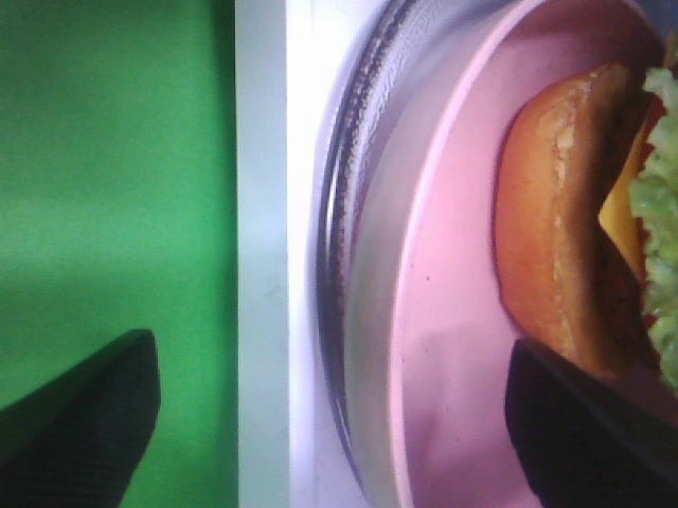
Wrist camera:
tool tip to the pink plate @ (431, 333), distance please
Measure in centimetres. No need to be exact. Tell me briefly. The gap between the jaw tips and the pink plate @ (431, 333) is about 4 centimetres.
